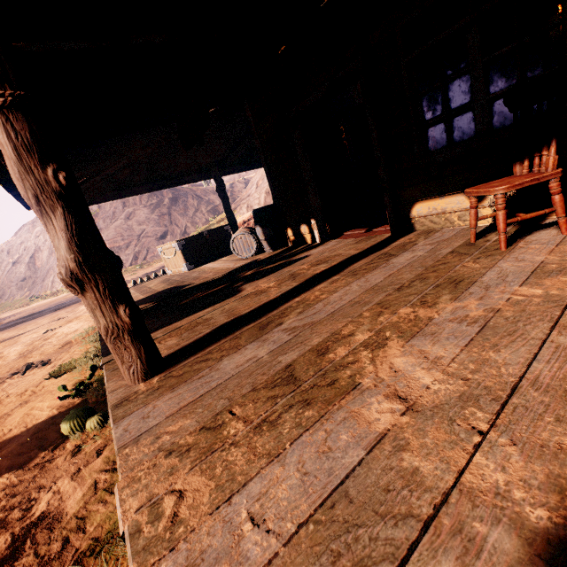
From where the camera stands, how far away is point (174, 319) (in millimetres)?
3477

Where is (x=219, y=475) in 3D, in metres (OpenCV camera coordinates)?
(-0.25, 0.74, 1.10)

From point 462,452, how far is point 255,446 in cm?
75

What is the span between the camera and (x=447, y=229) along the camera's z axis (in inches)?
139

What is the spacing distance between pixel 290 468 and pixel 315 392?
41cm

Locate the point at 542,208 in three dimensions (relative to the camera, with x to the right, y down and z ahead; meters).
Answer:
(2.58, -0.75, 2.83)

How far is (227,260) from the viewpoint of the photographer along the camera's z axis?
24.4 feet

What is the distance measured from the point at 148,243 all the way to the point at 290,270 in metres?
35.1

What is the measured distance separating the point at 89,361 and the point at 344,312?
551cm

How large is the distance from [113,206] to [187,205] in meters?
9.85

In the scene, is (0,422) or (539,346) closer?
(539,346)

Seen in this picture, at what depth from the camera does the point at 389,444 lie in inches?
39.6

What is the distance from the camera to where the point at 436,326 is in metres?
1.61

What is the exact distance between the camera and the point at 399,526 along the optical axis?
2.51ft

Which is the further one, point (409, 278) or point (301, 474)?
point (409, 278)

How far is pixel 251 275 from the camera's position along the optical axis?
14.9 feet

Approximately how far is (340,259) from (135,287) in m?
6.32

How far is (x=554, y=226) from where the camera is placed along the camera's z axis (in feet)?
8.40

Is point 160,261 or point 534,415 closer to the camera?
point 534,415

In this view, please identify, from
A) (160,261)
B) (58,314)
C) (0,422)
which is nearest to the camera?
(0,422)

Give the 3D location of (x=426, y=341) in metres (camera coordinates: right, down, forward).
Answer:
(0.76, 0.31, 1.51)

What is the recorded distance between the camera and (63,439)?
3.46 m

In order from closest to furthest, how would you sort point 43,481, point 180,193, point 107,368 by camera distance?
point 107,368 < point 43,481 < point 180,193
